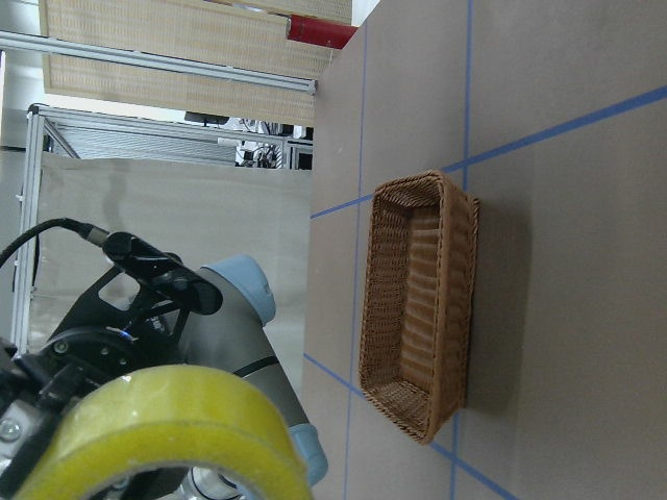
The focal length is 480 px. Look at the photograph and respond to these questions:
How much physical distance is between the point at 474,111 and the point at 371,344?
352 millimetres

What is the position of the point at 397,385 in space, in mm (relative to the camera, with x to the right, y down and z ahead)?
(93, 200, 699)

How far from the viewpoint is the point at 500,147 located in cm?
56.2

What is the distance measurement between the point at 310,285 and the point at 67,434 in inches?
34.00

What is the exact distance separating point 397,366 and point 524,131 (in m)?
0.370

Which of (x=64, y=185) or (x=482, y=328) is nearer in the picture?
(x=482, y=328)

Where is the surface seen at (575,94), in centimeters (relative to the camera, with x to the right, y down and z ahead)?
(23.7, -15.1, 47.0)

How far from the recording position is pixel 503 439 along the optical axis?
20.61 inches

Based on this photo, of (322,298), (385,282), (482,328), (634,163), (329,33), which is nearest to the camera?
(634,163)

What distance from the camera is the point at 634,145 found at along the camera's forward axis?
41.1 cm

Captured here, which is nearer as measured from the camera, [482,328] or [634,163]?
[634,163]

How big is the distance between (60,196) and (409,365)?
1.210m

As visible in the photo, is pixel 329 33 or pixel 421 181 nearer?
pixel 421 181

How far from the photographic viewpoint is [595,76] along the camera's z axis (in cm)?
45.2

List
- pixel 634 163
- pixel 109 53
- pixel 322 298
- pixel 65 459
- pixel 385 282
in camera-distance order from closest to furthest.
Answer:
1. pixel 65 459
2. pixel 634 163
3. pixel 385 282
4. pixel 322 298
5. pixel 109 53

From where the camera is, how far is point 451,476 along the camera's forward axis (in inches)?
23.60

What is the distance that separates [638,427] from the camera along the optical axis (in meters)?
0.392

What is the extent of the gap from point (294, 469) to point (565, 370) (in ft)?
1.023

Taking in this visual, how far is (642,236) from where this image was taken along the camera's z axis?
15.66 inches

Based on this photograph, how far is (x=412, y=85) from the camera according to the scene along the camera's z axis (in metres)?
0.755

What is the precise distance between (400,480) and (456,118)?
0.522 meters

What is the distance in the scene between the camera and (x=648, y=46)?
40.5cm

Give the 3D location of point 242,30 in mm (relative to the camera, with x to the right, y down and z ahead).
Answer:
(-328, -782, 1726)
